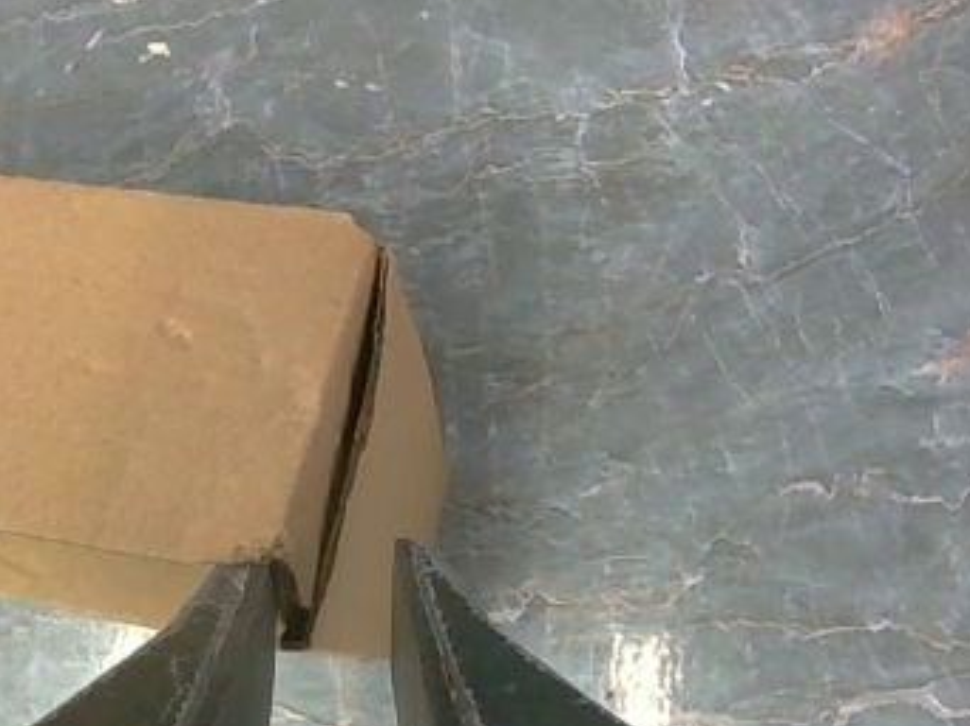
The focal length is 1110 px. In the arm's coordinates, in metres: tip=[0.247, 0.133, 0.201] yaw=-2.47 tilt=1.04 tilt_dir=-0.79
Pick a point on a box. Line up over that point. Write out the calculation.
Box: at (46, 392)
Spot straight below the gripper: (362, 567)
Error right in the image ~ -0.042 m
Error up in the image ~ 0.024 m
Image right, in the arm's axes = (cos(yaw), sin(yaw)) = (cos(-2.47), sin(-2.47)) = (-0.783, -0.622)
Image up, in the arm's axes = (-sin(yaw), cos(yaw)) = (0.622, -0.783)
Move = error right * image right + error up * image up = -0.042 * (-0.783, -0.622) + 0.024 * (0.622, -0.783) = (0.048, 0.007) m
Goal = tip + move = (0.247, 0.133) + (0.048, 0.007) = (0.295, 0.140) m
Distance to move = sqrt(0.048**2 + 0.007**2) = 0.049 m
Lined up to begin with (within 0.02 m)? 0.049 >= 0.02, so no
